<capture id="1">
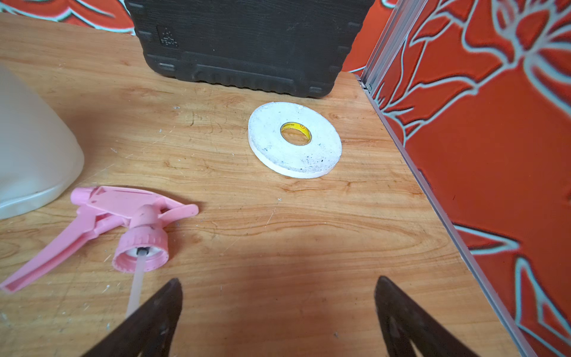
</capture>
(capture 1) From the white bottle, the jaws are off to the right as seen in the photo.
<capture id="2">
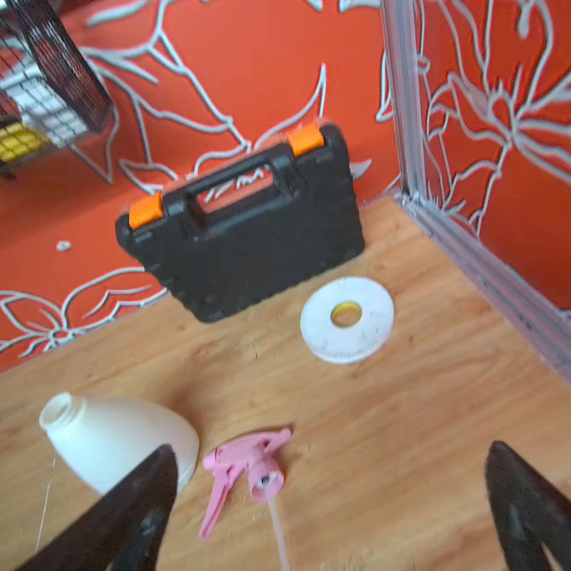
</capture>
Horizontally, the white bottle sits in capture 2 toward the left.
